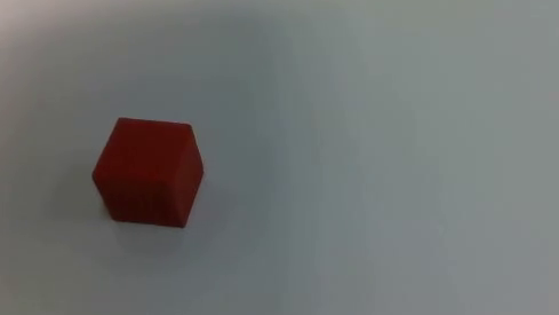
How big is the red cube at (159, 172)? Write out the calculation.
Actual size ~ 7.1 cm
Edge pixels: (96, 166), (201, 177)
Size in pixels = sqrt((201 - 96)**2 + (177 - 166)**2) = 106 px
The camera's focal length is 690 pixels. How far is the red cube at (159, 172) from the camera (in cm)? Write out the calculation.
Distance = focal length * actual size / size in pixels = 690 * 7.1 / 106 = 46.2 cm
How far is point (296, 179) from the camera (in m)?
0.48
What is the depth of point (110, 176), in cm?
42.3
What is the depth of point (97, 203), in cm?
47.3
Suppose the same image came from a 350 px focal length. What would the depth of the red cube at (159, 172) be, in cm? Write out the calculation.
Distance = focal length * actual size / size in pixels = 350 * 7.1 / 106 = 23.4 cm
